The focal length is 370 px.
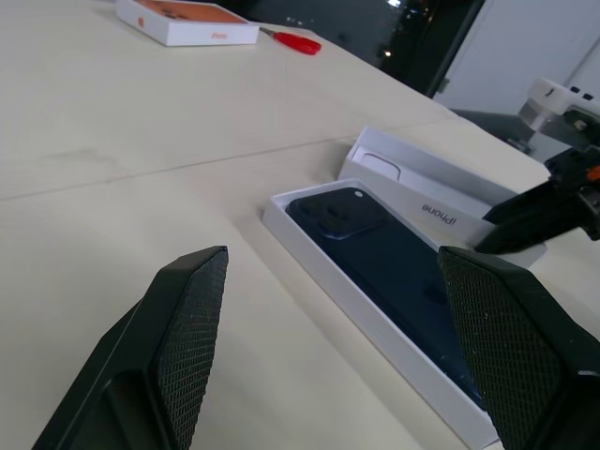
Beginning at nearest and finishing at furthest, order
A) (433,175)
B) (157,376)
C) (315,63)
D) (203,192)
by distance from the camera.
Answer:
(157,376)
(203,192)
(433,175)
(315,63)

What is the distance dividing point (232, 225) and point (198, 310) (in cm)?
16.4

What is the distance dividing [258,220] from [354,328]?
96 mm

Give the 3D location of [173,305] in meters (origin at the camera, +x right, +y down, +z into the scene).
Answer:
(-0.023, 0.014, 0.067)

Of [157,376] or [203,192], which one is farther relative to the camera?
[203,192]

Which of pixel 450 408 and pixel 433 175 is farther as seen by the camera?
pixel 433 175

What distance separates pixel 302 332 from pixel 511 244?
0.639 feet

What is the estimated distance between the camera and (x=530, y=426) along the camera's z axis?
6.3cm

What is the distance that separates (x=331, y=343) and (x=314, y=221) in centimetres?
7.6

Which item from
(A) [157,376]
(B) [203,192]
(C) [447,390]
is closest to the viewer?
(A) [157,376]

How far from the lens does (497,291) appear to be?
0.243ft

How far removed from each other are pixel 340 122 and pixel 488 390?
1.298 feet

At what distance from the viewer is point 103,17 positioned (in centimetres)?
47.5

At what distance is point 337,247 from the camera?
21.7 centimetres

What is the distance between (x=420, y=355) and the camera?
6.96 inches

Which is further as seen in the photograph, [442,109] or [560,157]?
[442,109]

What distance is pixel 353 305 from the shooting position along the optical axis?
0.201 m

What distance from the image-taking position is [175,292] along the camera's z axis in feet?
0.231

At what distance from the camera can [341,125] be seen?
431 millimetres

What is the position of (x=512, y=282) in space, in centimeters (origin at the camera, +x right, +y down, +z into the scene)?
(4.2, 1.1, 7.2)

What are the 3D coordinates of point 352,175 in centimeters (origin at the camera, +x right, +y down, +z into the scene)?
(4.4, -4.5, 31.8)

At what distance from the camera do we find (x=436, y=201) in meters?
0.306

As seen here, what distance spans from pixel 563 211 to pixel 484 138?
38.6 cm
